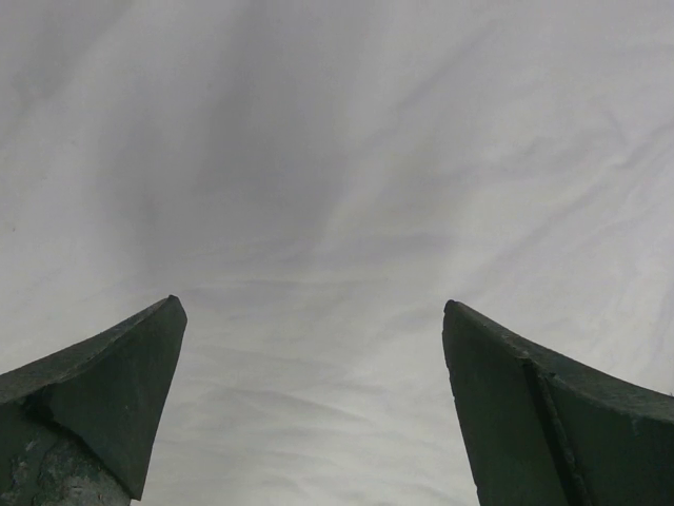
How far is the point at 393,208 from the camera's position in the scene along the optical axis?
0.714 feet

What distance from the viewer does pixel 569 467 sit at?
0.254 feet

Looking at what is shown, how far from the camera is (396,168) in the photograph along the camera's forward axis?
8.37 inches

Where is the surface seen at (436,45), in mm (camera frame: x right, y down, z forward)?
(44, -91, 203)

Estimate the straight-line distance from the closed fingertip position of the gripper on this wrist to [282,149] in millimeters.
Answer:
79

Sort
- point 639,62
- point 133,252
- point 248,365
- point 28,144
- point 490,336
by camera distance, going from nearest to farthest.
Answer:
point 490,336 → point 28,144 → point 133,252 → point 248,365 → point 639,62

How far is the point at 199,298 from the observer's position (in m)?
0.200

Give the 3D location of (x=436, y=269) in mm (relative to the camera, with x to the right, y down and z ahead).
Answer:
(50, 8, 234)

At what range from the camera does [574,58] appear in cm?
22.7

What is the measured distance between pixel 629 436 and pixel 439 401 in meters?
0.205

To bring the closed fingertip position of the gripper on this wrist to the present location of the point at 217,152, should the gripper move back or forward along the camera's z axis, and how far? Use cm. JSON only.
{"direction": "forward", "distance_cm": 3.7}

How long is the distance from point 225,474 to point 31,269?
13.7 centimetres

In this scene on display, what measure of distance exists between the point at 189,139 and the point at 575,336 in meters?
0.245

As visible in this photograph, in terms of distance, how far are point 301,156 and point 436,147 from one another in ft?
0.214

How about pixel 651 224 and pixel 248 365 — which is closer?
pixel 248 365

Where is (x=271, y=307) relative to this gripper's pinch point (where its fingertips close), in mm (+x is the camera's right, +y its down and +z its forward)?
(-22, 6, 63)

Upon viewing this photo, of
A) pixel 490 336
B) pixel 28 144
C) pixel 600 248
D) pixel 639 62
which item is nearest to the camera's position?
pixel 490 336

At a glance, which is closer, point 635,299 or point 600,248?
point 600,248

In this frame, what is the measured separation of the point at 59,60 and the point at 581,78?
9.22 inches

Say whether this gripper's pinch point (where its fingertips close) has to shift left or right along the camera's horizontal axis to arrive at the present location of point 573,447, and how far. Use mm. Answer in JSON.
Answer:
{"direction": "right", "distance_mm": 48}

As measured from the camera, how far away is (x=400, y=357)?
24.3cm

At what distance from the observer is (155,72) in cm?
17.1

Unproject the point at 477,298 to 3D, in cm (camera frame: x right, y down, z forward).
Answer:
(7.5, 2.5, 24.8)

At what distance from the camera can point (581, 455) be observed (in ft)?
0.242

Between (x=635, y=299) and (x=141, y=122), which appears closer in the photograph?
(x=141, y=122)

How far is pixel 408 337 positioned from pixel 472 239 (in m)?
0.060

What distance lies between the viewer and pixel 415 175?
21.7 cm
